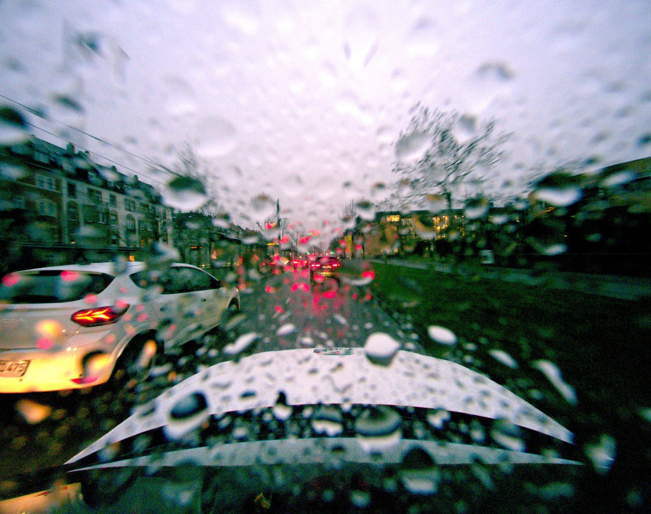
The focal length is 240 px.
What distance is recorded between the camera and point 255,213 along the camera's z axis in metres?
24.1

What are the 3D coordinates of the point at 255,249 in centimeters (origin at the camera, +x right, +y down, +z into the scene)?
(-660, -52, 2158)

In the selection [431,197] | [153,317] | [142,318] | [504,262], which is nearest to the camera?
[142,318]

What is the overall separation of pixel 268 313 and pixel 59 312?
473 centimetres

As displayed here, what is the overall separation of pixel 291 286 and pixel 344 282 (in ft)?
9.21

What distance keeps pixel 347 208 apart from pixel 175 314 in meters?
34.1

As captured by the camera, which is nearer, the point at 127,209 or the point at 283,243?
the point at 283,243

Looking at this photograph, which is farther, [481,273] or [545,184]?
[545,184]

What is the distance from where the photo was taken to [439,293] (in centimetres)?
808

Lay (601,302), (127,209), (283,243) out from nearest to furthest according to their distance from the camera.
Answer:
(601,302)
(283,243)
(127,209)

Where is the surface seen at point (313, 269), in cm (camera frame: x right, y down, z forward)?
(-91, 75, 1306)

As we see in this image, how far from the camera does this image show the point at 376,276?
15.5m

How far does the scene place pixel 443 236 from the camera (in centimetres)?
4284

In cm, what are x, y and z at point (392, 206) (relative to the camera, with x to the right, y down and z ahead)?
(619, -480, 2411)

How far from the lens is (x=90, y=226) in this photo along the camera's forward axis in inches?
1518

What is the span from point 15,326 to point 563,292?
1039 cm

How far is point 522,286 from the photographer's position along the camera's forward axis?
8.23 m

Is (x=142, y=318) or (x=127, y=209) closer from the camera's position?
(x=142, y=318)

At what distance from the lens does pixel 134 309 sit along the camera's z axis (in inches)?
110

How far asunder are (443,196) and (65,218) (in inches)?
1970

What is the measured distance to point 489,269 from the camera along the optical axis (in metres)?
15.2

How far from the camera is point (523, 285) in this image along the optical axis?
8431 millimetres

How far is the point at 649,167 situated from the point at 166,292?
2230 centimetres
